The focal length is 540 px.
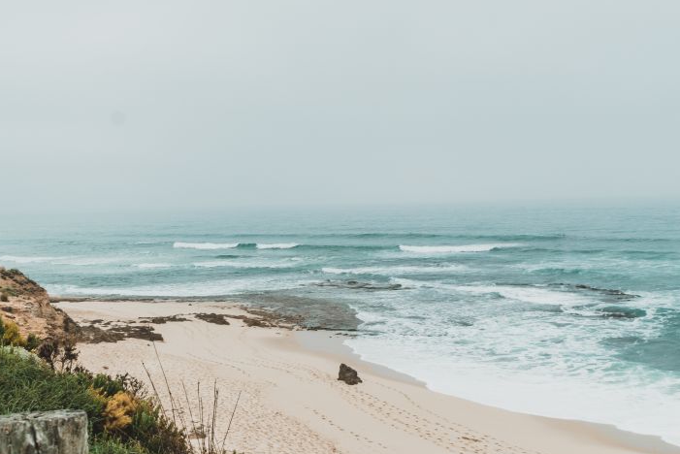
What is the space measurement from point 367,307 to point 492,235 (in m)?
42.0

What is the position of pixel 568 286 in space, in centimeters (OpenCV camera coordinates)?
(1377, 366, 3364)

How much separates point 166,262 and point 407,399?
39.2 meters

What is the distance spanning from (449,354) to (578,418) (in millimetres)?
6128

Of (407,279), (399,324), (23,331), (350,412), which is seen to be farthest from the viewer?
(407,279)

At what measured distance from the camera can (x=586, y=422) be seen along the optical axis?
1397 cm

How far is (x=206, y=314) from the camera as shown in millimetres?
26448

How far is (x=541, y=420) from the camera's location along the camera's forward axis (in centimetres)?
1398

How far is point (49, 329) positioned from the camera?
42.8 ft

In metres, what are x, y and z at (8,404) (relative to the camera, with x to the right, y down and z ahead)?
(-3.02, 1.62, 4.76)

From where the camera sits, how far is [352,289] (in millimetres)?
34409

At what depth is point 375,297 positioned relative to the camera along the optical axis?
104ft

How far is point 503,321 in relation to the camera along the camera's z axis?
974 inches

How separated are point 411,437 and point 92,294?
27.9 metres

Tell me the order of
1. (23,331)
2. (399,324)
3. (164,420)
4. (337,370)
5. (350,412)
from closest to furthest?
1. (164,420)
2. (23,331)
3. (350,412)
4. (337,370)
5. (399,324)

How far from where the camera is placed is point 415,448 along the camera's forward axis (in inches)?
460

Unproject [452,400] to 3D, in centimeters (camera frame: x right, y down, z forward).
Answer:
(310, 482, 1520)

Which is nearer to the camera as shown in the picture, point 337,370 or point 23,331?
point 23,331

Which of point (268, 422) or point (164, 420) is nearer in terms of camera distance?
point (164, 420)

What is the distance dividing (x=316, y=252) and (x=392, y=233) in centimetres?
2025

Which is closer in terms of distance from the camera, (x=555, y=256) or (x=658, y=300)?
(x=658, y=300)

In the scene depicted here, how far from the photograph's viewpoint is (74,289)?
118ft

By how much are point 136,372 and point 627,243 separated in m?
53.3
